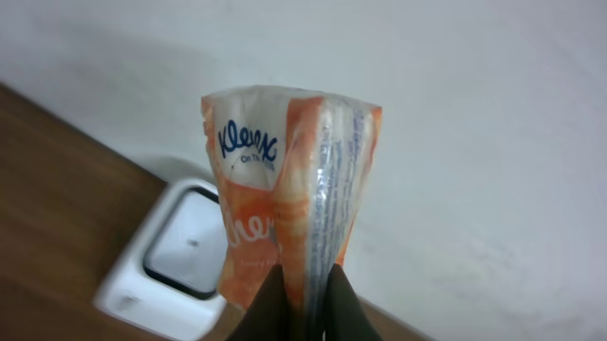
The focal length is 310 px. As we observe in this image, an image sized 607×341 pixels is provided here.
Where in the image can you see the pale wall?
[474,114]

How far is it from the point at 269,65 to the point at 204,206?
0.14m

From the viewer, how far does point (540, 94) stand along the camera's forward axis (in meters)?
0.20

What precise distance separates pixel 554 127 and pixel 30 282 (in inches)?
16.63

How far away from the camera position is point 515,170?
23.6cm

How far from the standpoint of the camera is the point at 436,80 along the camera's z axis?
209mm

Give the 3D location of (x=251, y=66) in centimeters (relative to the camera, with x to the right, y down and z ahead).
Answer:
(-3.8, -7.9, 23.7)

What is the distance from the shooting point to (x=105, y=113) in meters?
0.32

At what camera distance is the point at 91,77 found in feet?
0.94

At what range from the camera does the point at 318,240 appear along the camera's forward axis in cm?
7.6

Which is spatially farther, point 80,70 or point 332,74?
point 80,70

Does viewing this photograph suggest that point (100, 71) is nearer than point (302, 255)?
No

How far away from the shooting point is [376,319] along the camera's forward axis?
1.393ft

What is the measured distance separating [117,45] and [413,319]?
1.565 ft

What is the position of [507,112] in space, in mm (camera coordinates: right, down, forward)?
(142, -39, 210)

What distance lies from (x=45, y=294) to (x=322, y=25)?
0.31m

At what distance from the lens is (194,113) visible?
0.28m

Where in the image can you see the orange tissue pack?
[289,189]

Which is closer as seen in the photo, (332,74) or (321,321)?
(321,321)
